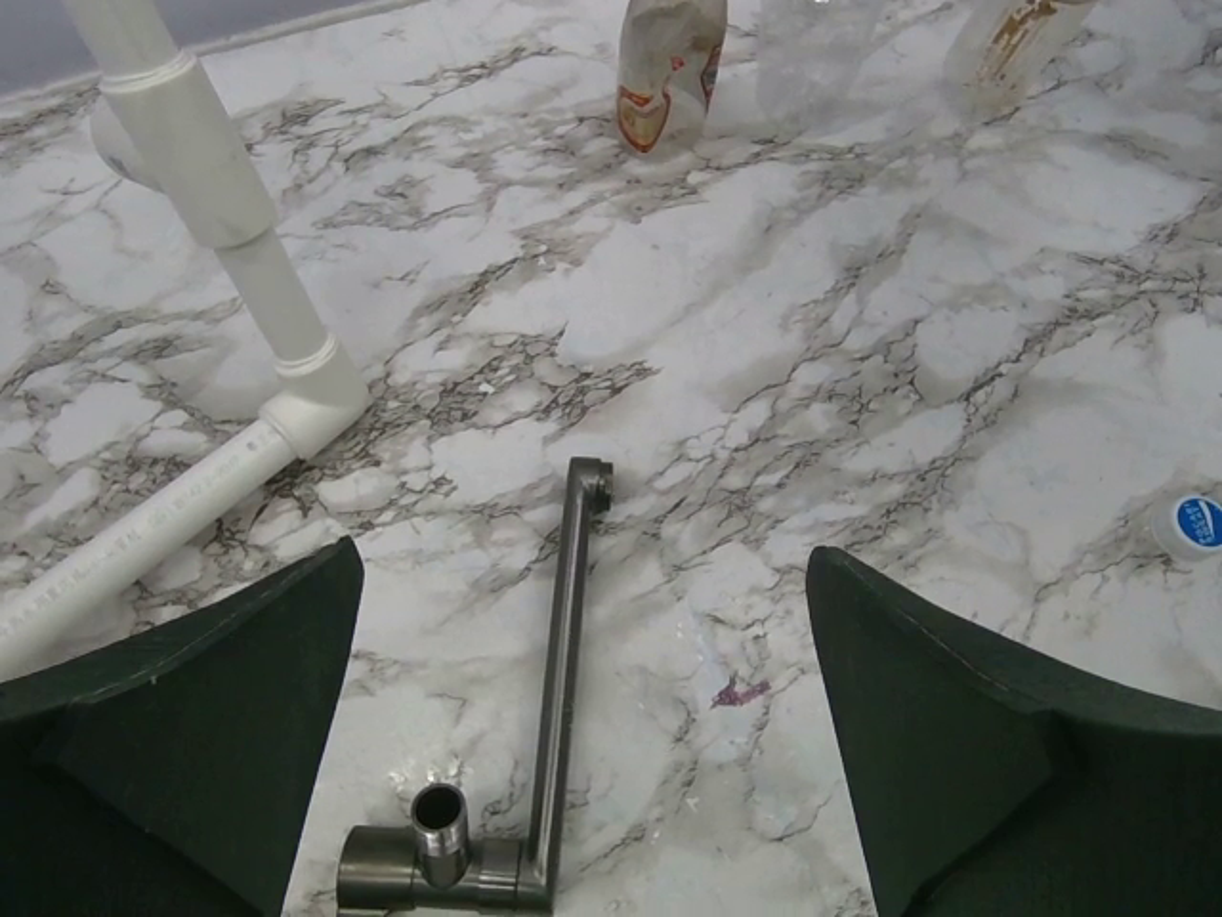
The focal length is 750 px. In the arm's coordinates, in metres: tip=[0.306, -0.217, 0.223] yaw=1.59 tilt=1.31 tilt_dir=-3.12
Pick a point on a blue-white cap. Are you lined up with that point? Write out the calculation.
Blue-white cap: pixel (1186, 524)
Going straight down, the gripper lands at: (590, 704)
Gap right in the image ≈ 0.288 m
Gap up in the image ≈ 0.081 m
Image right, in the arm's axes = (cos(yaw), sin(yaw)) = (cos(1.59), sin(1.59)) = (-0.019, 1.000)
Image up, in the arm's axes = (-sin(yaw), cos(yaw)) = (-1.000, -0.019)
Move = gap right × image right + gap up × image up = 0.288 × (-0.019, 1.000) + 0.081 × (-1.000, -0.019) = (-0.086, 0.286) m
New position = tip + move = (0.306, -0.217) + (-0.086, 0.286) = (0.220, 0.069) m
Length of the move = √((-0.086)² + 0.286²) = 0.299 m
Lined up (within 0.02 m)? 0.299 ≥ 0.02, so no
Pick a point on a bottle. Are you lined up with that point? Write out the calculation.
Bottle: pixel (673, 39)
Going straight down, the gripper lands at: (590, 704)
Gap right in the image ≈ 0.039 m
Gap up in the image ≈ 0.329 m
Image right, in the arm's axes = (cos(yaw), sin(yaw)) = (cos(1.59), sin(1.59)) = (-0.019, 1.000)
Image up, in the arm's axes = (-sin(yaw), cos(yaw)) = (-1.000, -0.019)
Move = gap right × image right + gap up × image up = 0.039 × (-0.019, 1.000) + 0.329 × (-1.000, -0.019) = (-0.330, 0.033) m
New position = tip + move = (0.306, -0.217) + (-0.330, 0.033) = (-0.024, -0.184) m
Length of the move = √((-0.330)² + 0.033²) = 0.332 m
Lined up (within 0.02 m)? 0.332 ≥ 0.02, so no
